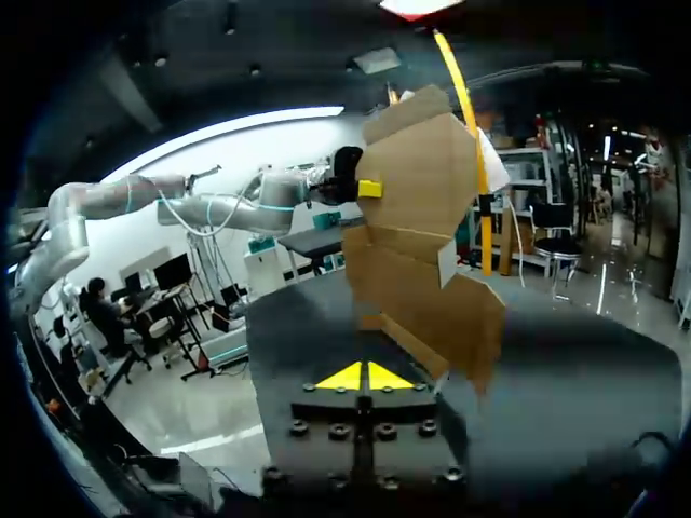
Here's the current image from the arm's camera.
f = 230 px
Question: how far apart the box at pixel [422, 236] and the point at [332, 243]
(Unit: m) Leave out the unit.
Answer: 1.29

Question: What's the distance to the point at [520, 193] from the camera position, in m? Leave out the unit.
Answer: 1.99

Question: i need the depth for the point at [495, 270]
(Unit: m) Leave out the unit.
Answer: 2.36

